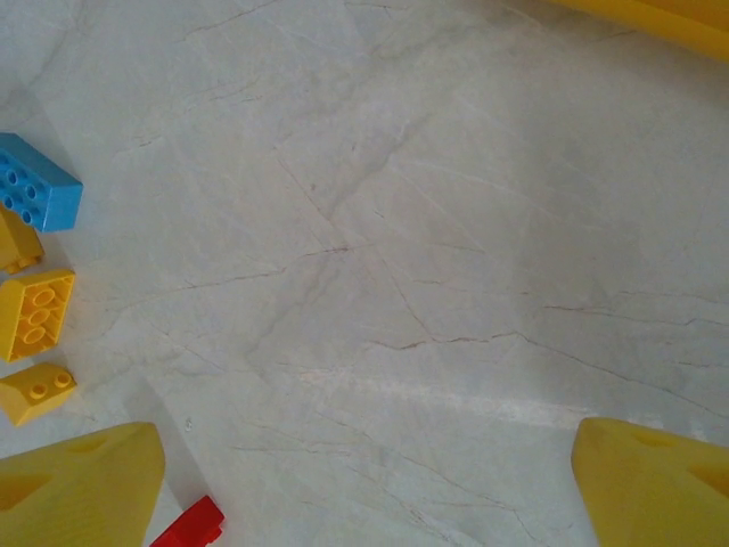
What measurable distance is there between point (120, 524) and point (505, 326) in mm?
151

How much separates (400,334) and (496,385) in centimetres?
4.7

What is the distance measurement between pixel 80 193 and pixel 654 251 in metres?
0.29

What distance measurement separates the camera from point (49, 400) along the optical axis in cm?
29.5

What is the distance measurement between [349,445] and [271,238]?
11.3 cm

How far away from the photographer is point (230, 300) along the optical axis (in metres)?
0.24

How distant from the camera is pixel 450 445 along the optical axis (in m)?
0.21

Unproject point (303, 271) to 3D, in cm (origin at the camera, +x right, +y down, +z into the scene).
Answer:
(-2.7, -0.2, 21.8)

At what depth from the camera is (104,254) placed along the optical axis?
26.9 centimetres

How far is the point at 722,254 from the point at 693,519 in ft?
0.41

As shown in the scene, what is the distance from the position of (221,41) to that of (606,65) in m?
0.16

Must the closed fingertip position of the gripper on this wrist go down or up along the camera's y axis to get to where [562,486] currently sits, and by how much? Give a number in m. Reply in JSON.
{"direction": "down", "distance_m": 0.057}

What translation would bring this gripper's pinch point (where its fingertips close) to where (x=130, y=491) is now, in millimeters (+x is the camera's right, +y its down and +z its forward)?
(-44, 5, -11)

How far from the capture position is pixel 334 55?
0.617 ft

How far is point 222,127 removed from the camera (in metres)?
0.22

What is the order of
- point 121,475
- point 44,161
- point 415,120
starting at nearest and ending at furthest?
point 121,475, point 415,120, point 44,161

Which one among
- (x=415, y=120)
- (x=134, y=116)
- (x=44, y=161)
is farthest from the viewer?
(x=44, y=161)

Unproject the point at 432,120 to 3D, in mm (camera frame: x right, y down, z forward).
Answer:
(29, -62, 179)

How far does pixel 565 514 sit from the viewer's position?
195 mm

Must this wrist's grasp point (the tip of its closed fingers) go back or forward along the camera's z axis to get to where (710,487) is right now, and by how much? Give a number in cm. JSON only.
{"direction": "back", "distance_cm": 2.7}

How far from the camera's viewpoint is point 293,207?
0.21 metres

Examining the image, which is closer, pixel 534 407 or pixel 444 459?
pixel 534 407

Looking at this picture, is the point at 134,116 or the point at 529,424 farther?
the point at 134,116

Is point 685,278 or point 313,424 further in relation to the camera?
point 313,424

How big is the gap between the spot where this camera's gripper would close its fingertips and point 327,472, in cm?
16.6

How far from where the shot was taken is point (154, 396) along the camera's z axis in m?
0.28

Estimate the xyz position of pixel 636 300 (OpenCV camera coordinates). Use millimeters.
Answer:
(104, 9, 166)
